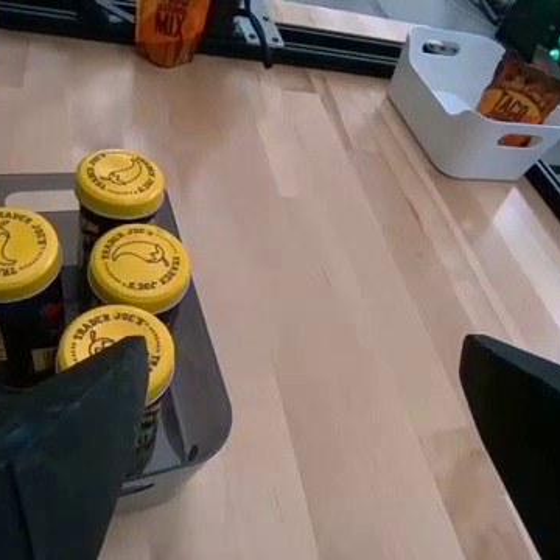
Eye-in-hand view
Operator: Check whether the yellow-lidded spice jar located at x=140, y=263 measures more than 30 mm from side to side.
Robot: yep
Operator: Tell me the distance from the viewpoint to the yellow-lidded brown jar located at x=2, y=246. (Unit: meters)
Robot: 0.237 m
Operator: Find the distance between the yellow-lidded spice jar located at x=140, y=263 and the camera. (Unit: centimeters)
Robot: 24.9 cm
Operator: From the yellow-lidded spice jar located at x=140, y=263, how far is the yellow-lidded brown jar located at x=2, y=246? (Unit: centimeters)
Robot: 6.4 cm
